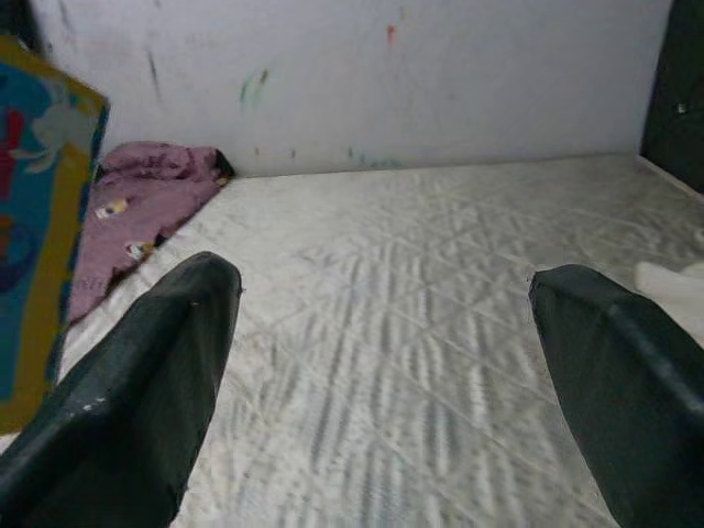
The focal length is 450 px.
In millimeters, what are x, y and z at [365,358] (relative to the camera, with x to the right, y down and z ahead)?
(21, 146, 674)

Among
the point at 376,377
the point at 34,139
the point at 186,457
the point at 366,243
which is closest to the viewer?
the point at 186,457

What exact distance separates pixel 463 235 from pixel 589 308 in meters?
0.92

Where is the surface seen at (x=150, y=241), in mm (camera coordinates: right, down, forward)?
(-484, -46, 1080)

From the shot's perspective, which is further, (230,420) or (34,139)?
(230,420)

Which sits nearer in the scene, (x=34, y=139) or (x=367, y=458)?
(x=34, y=139)

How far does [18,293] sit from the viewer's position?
0.23 m

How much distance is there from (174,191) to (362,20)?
724mm

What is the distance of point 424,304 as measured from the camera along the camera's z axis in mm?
775

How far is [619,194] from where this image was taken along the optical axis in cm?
107.4

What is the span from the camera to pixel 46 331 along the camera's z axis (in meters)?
0.24

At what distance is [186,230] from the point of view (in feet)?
3.82

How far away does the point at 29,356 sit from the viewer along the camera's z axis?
9.17 inches

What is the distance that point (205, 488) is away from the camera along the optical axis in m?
0.51

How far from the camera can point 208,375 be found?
82 millimetres

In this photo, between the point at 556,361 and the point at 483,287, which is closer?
the point at 556,361

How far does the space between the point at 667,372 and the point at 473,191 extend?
116.4 centimetres

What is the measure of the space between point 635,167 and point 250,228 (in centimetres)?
102.9

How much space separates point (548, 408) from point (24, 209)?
573mm

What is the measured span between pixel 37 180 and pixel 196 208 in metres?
1.06

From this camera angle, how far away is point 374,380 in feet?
2.07

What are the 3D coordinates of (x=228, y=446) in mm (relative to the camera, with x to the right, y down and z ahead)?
(-154, 232, 562)

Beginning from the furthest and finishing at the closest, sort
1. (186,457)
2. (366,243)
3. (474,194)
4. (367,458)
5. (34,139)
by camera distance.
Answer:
(474,194) > (366,243) > (367,458) > (34,139) > (186,457)
